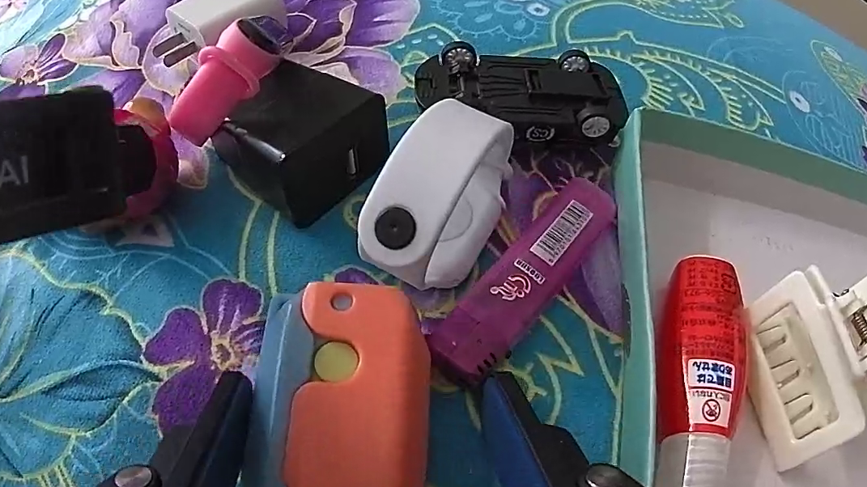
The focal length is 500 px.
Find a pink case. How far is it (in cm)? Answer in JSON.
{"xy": [502, 307], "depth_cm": 12.8}
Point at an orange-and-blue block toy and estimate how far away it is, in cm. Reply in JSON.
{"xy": [335, 460], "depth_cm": 9.5}
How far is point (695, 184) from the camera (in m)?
0.153
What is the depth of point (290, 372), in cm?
10.5
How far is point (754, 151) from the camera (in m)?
0.135
